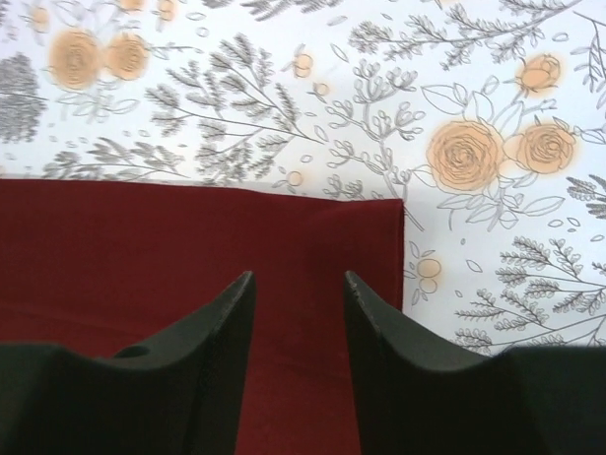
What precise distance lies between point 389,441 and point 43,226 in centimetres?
28.5

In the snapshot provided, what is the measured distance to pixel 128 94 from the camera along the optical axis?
25.8cm

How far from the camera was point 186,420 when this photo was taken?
0.062 metres

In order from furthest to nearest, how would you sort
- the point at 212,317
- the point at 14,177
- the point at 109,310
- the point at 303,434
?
the point at 14,177 > the point at 109,310 > the point at 303,434 > the point at 212,317

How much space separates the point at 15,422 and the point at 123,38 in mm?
284

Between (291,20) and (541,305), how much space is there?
8.57 inches

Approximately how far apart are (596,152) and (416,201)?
0.095 meters

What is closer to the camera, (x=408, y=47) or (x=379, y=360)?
(x=379, y=360)

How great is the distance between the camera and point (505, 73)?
20.9 cm

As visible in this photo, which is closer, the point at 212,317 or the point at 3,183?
the point at 212,317

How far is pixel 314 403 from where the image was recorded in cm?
23.3

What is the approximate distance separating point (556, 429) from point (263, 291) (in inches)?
8.35

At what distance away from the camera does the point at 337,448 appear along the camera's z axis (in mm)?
228

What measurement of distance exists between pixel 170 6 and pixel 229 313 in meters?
0.232

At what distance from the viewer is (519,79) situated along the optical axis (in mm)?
208

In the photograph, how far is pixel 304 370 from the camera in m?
0.235

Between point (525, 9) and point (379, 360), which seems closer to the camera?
point (379, 360)

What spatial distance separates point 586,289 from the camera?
0.204m

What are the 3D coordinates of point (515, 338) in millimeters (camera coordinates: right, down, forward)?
(118, 61, 212)

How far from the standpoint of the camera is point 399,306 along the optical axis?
0.222 metres

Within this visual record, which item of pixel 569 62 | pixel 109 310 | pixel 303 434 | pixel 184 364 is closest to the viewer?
pixel 184 364

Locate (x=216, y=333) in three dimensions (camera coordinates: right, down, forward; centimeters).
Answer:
(-1.9, 2.4, 8.7)

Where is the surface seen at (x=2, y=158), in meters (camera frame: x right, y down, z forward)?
(-0.222, -0.051, 0.282)
